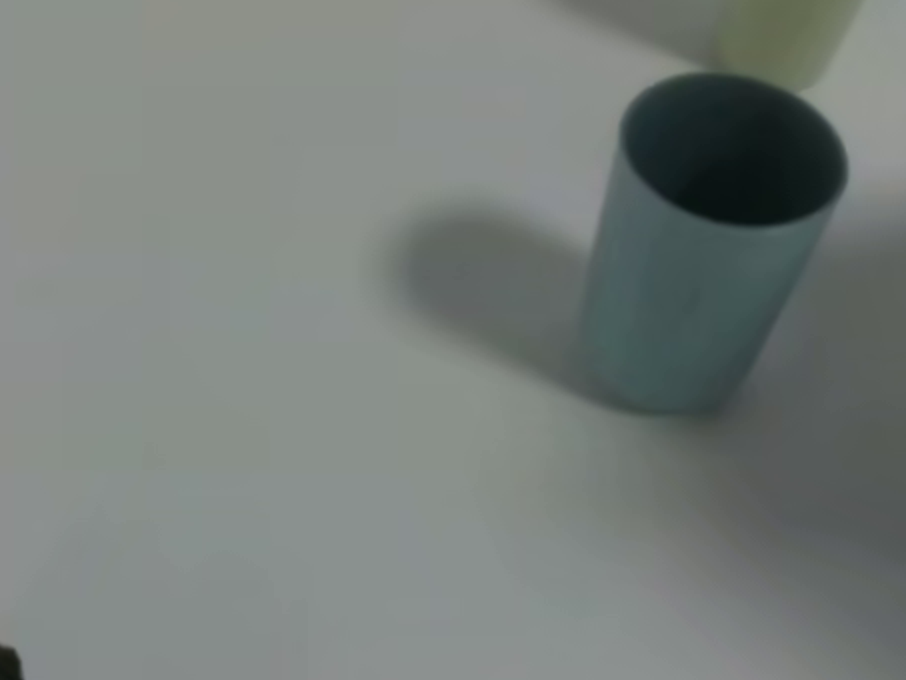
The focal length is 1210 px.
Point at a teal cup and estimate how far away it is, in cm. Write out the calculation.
Position in the image: (729, 177)
Edges: (675, 412), (750, 78)
Apparent span = √((750 - 675)² + (412 - 78)²) = 342 px
Actual span ≈ 10.9 cm
Distance = focal length · actual span / apparent span = 1210 · 10.9 / 342 = 38.6 cm
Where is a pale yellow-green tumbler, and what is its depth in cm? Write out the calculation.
Position in the image: (791, 9)
Edges: (721, 24), (851, 24)
Apparent span = 851 - 721 = 130 px
Actual span ≈ 5.4 cm
Distance = focal length · actual span / apparent span = 1210 · 5.4 / 130 = 50.3 cm
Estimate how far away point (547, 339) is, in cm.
43.9
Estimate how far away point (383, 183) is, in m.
0.490
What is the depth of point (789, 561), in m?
0.382
